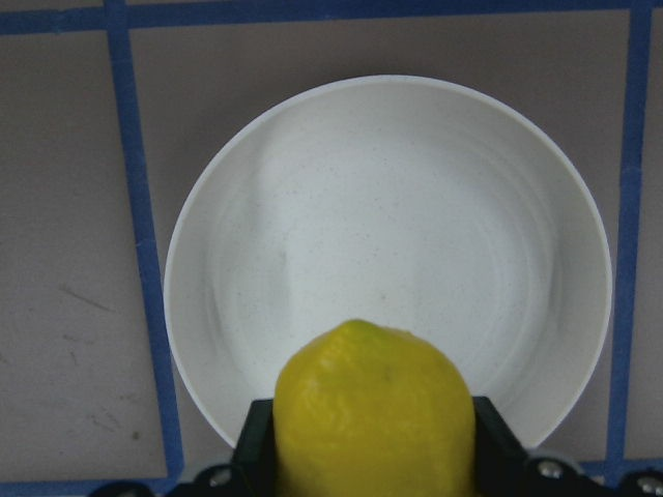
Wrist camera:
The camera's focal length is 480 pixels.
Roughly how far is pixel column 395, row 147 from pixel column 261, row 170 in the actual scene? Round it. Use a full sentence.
distance from pixel column 395, row 147 to pixel column 261, row 170 is roughly 6 cm
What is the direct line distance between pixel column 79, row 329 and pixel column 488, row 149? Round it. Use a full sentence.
The actual distance between pixel column 79, row 329 and pixel column 488, row 149 is close to 22 cm.
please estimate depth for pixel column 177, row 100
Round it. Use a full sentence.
The z-distance from the camera to pixel column 177, row 100 is 22 cm.
